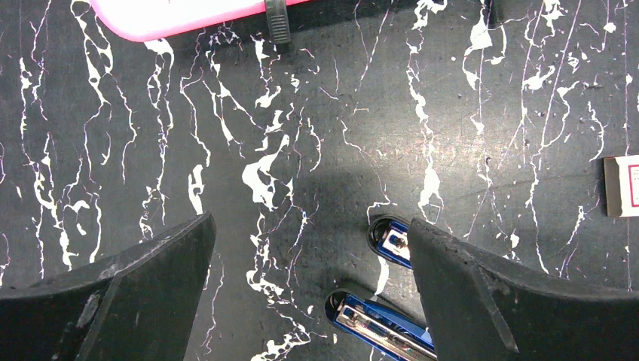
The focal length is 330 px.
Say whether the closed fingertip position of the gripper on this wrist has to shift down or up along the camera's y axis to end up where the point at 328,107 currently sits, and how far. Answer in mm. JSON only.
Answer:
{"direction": "up", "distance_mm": 74}

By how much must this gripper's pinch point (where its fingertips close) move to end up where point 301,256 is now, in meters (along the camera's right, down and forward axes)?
(-0.007, 0.038, 0.098)

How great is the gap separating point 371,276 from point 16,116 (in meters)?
0.33

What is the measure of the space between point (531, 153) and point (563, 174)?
2.5 cm

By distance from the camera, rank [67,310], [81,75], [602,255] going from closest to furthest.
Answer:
[67,310] < [602,255] < [81,75]

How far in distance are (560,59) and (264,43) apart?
20.7 cm

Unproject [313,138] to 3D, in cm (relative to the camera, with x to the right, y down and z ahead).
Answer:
(0.0, -3.3, 24.3)

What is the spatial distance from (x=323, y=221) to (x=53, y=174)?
238 millimetres

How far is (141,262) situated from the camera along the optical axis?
3.56 inches

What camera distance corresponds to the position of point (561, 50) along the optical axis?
0.22 metres

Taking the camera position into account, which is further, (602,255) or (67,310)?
(602,255)

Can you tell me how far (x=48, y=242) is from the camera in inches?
11.03

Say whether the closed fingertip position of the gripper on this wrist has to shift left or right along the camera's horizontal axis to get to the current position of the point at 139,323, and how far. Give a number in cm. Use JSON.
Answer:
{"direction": "left", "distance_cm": 4.5}

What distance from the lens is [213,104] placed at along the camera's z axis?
254mm

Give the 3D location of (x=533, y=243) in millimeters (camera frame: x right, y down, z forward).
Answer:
(151, 41, 222)

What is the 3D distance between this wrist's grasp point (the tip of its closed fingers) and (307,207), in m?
0.10

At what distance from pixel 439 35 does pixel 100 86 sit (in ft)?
0.89

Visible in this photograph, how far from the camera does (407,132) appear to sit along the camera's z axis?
0.23 metres

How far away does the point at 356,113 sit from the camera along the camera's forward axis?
0.24m

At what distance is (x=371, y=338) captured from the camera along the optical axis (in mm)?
213

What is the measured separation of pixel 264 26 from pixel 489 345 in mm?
245

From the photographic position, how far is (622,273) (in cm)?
21.4

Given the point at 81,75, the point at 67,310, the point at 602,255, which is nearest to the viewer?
the point at 67,310

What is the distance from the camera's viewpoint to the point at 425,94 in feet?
0.76

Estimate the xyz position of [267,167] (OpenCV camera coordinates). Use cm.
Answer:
(-3.5, -1.2, 24.9)

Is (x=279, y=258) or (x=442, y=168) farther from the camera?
(x=279, y=258)

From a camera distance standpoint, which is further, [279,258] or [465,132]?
[279,258]
